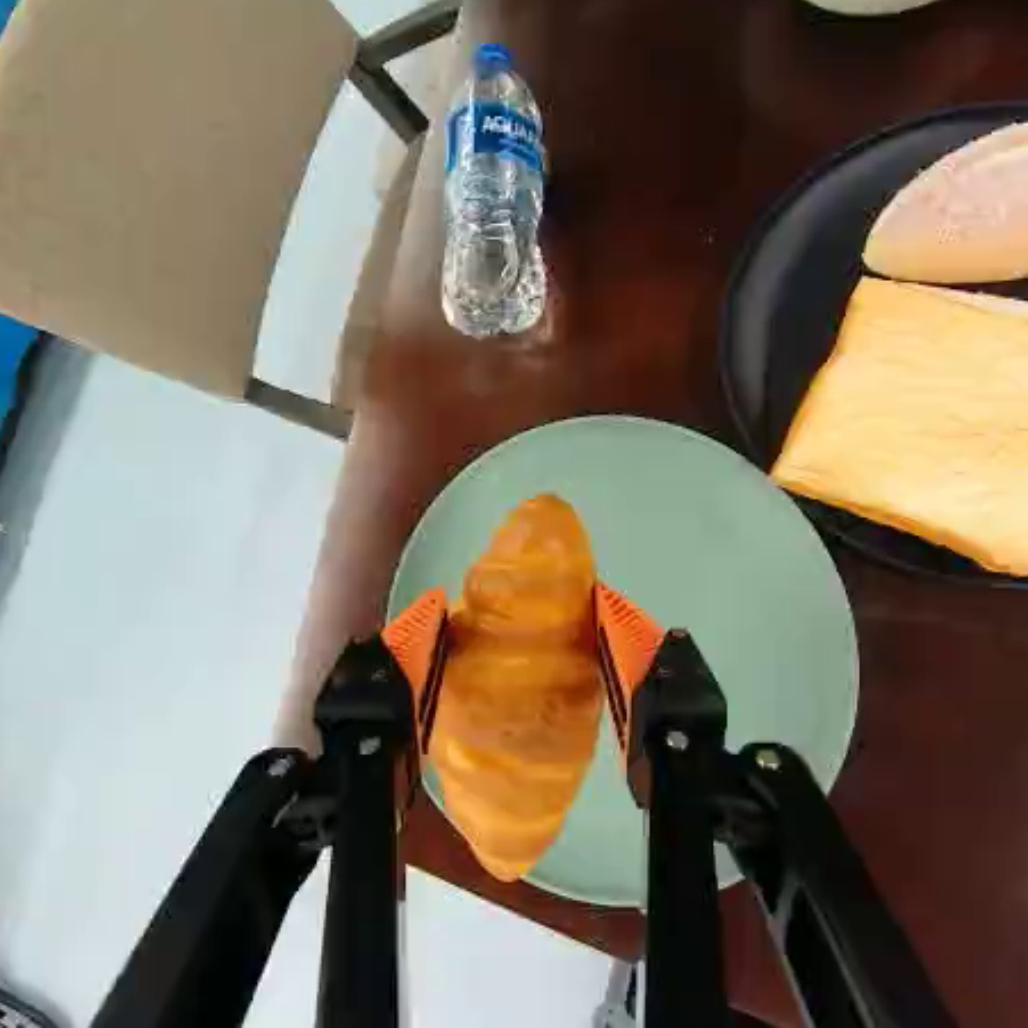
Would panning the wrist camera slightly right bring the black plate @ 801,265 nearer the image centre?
yes
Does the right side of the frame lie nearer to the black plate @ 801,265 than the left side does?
yes
